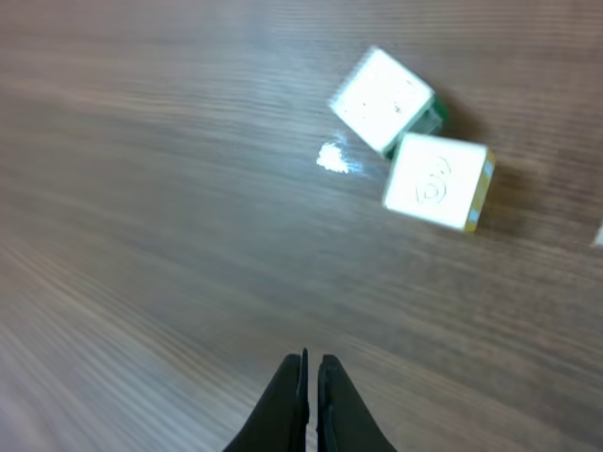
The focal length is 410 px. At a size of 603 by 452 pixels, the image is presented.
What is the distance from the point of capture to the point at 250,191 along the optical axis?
225mm

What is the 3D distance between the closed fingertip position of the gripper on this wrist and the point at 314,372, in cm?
11.4

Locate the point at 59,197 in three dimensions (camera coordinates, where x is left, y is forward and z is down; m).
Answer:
(0.190, 0.323, -0.022)

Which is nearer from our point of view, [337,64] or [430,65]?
[430,65]

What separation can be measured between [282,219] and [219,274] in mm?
53

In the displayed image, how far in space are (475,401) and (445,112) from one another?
12.0cm

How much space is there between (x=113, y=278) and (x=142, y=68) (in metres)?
0.145

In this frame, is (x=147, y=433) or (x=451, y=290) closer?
(x=451, y=290)

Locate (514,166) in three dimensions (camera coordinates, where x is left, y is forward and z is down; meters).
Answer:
(-0.084, 0.157, -0.024)

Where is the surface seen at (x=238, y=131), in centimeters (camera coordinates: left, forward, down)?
(3.6, 23.2, -5.4)

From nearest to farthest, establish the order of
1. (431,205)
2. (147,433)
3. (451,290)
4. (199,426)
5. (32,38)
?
(431,205)
(451,290)
(199,426)
(147,433)
(32,38)

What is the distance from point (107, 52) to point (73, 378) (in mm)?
242

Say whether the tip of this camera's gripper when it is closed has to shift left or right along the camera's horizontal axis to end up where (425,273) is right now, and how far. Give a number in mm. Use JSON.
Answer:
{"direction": "right", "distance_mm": 51}

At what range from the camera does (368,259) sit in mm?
188

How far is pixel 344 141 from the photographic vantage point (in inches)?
7.73

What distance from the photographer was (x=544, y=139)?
152mm

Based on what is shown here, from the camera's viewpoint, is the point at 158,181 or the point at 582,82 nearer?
the point at 582,82

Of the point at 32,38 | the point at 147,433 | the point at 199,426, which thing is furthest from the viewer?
the point at 32,38

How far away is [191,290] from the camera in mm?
246

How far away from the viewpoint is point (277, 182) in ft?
0.710

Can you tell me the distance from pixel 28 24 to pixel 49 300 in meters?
0.243

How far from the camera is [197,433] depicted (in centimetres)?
24.0

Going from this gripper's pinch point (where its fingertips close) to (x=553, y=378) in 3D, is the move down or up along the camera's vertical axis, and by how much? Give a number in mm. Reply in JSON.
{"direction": "down", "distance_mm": 23}

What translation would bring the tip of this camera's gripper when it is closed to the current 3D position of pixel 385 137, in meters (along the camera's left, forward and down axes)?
(-0.029, 0.059, -0.068)

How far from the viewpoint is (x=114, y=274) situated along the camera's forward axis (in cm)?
28.5

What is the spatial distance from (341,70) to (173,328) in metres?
0.179

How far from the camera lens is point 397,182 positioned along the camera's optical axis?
0.152 metres
